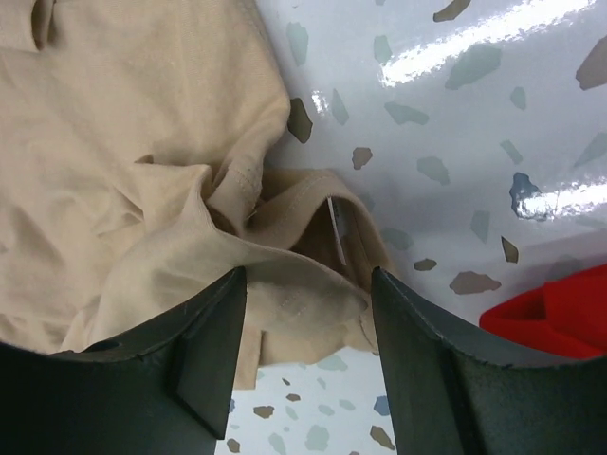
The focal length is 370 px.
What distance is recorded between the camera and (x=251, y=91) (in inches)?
6.90

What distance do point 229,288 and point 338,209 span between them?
0.072 meters

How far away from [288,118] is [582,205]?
126 mm

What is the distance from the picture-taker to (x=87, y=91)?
215mm

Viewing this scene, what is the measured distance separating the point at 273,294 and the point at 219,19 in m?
0.126

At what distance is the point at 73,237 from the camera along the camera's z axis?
0.269 metres

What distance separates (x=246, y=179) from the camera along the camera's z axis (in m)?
0.151

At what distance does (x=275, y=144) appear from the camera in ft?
0.596

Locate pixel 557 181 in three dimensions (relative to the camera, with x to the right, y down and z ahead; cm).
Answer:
(9.4, -2.0, 14.1)

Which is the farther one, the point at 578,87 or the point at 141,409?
the point at 578,87

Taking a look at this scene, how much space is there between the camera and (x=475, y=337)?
80mm

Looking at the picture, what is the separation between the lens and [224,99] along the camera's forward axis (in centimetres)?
18.3

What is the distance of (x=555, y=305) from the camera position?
0.426 feet

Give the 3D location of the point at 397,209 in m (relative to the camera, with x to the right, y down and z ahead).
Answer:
(0.039, -0.011, 0.169)

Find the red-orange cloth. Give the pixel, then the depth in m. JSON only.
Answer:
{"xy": [555, 313], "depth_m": 0.128}

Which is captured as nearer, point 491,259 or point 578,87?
point 578,87

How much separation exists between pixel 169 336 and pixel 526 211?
0.459ft

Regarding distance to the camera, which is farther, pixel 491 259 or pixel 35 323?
pixel 35 323
